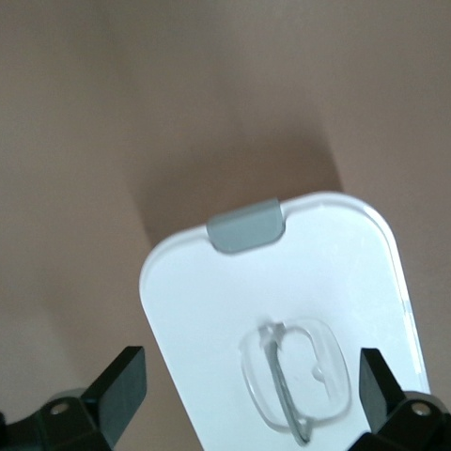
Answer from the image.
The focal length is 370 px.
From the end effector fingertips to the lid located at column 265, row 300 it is 16.3 centimetres.
